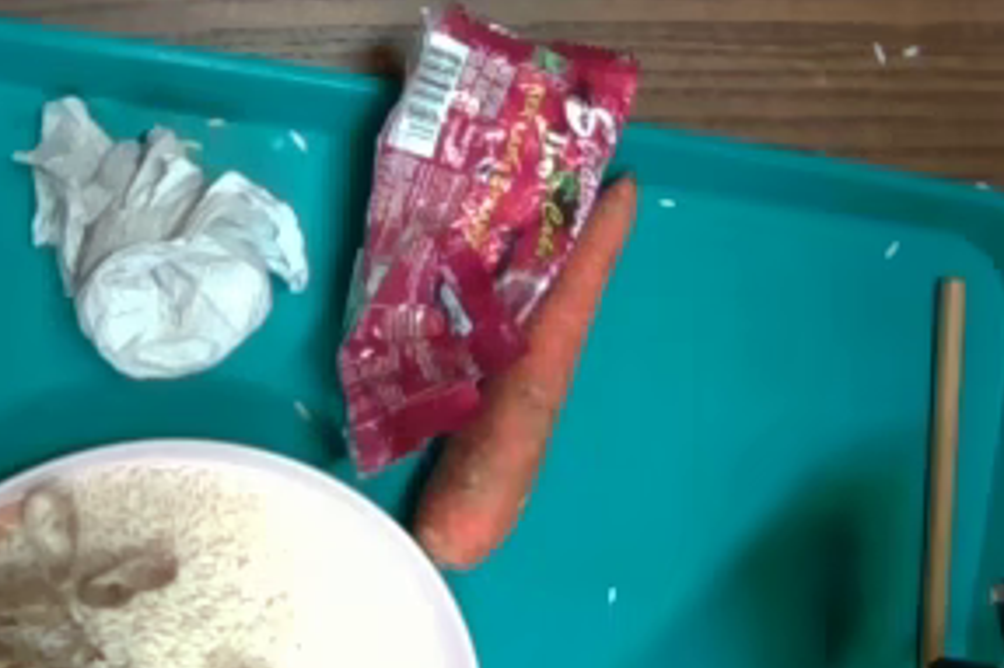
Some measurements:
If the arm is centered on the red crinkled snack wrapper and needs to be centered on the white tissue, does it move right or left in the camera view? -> left
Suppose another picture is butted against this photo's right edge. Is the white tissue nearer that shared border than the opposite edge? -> no
